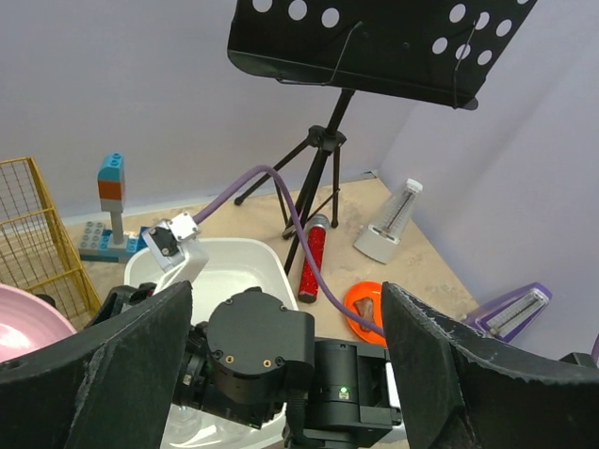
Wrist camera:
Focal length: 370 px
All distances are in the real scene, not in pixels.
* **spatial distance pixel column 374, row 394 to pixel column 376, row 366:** 23 millimeters.
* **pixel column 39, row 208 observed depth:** 705 millimeters.
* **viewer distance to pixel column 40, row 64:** 535 millimeters.
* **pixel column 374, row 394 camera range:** 278 millimeters.
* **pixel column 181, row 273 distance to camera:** 287 millimeters.
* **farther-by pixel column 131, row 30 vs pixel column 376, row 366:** 260 millimeters.
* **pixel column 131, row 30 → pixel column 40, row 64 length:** 137 millimeters.
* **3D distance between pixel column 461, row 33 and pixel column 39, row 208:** 787 millimeters.
